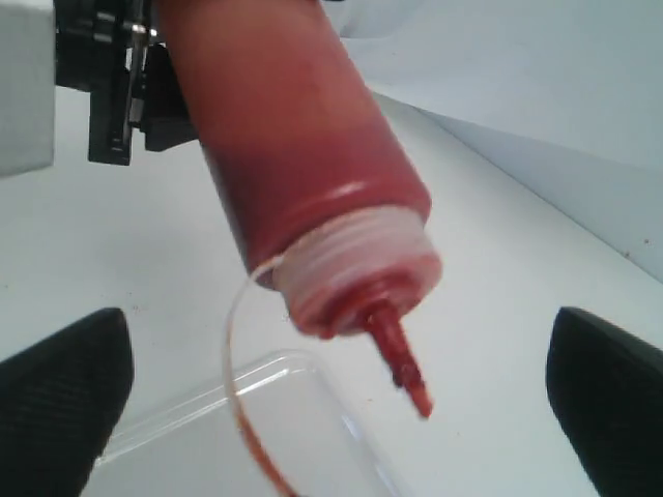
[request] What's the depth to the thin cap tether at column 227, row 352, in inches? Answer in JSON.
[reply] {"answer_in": 17.3}
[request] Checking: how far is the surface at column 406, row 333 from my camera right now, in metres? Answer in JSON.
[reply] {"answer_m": 0.457}
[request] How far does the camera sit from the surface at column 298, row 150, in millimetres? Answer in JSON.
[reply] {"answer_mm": 130}
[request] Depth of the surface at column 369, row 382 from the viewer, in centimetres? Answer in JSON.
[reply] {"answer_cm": 41.8}
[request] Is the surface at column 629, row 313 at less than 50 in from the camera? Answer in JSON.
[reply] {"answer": true}
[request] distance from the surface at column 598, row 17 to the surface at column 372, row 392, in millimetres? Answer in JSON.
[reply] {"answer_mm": 348}
